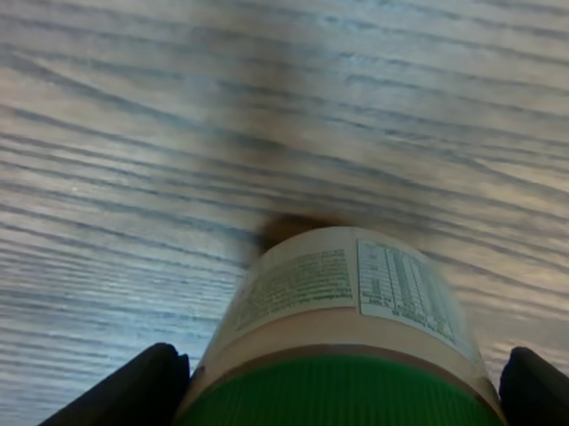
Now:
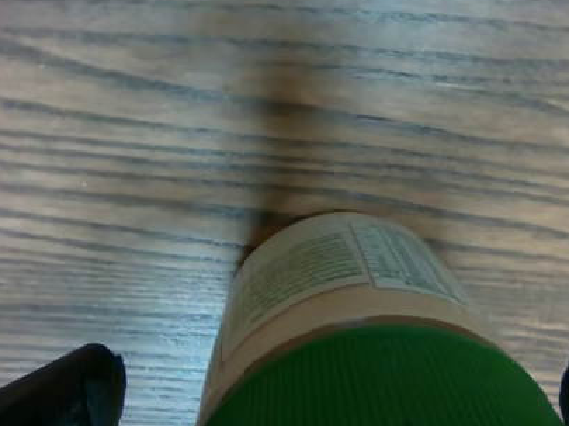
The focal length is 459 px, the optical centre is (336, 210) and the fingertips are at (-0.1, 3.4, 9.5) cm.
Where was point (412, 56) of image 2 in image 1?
[368, 112]
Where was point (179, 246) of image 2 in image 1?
[153, 251]
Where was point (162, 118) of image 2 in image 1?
[151, 140]
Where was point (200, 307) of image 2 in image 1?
[165, 306]
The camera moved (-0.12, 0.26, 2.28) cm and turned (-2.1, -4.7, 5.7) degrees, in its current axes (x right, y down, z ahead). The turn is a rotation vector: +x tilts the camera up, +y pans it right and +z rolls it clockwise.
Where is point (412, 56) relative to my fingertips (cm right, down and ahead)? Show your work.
Match in image 1: (368, 112)
Lens distortion: small
Without the rotation = (368, 112) rotated by (2.1, 4.7, -5.7) degrees = (396, 89)
Shift in y = 89 - 56 = 33 px
Pixels from centre = 89 - 210 = -121 px
Depth = (focal length × move down - pixels from centre × move ahead) / shift = (459 × 0.26 - (-121) × 2.28) / 33 = (119.34 - (-275.88)) / 33 = 395.22 / 33 = 12.0 cm
Right of the camera = (x - centre x) × depth / focal length = (412 - 336) × 12.0 / 459 = 2.0 cm
Down from the camera = (y - centre y) × depth / focal length = (56 - 210) × 12.0 / 459 = -4.0 cm
Offset = (right, down, depth) - fingertips = (2.0, -4.0, 12.0) - (-0.1, 3.4, 9.5) = (2.1, -7.4, 2.5) cm
Between the fingers? no
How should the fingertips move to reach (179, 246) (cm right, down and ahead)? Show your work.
Match in image 1: (153, 251)
Lens distortion: small
Without the rotation = (153, 251) rotated by (2.1, 4.7, -5.7) degrees = (200, 249)
Shift in x = 200 - 179 = 21 px
Pixels from centre = 200 - 336 = -136 px
Depth = (focal length × move right - pixels from centre × move ahead) / shift = (459 × (-0.12) - (-136) × 2.28) / 21 = (-55.08 - (-310.08)) / 21 = 255 / 21 = 12.1 cm
Right of the camera = (x - centre x) × depth / focal length = (179 - 336) × 12.1 / 459 = -4.1 cm
Down from the camera = (y - centre y) × depth / focal length = (246 - 210) × 12.1 / 459 = 0.9 cm
Offset = (right, down, depth) - fingertips = (-4.1, 0.9, 12.1) - (-0.1, 3.4, 9.5) = (-4.0, -2.5, 2.6) cm
Between the fingers? no
